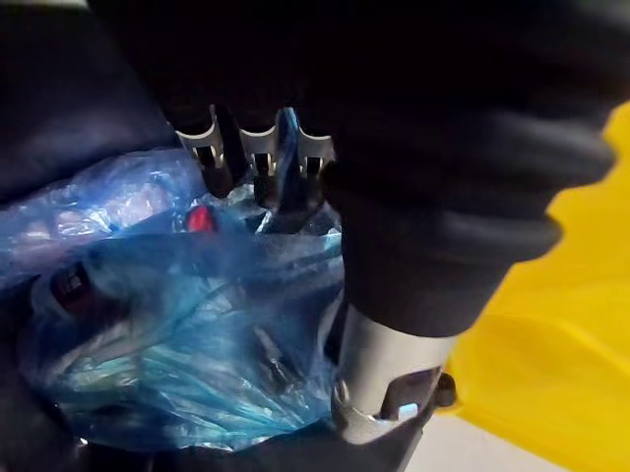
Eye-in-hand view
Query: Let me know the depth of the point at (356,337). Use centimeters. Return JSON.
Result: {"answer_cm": 9.6}
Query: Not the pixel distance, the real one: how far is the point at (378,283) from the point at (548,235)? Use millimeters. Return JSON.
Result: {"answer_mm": 41}
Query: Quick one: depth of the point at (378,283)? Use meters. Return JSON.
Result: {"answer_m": 0.082}
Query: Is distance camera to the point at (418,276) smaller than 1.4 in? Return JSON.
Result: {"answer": false}
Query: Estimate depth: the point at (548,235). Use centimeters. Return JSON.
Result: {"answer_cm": 6.8}
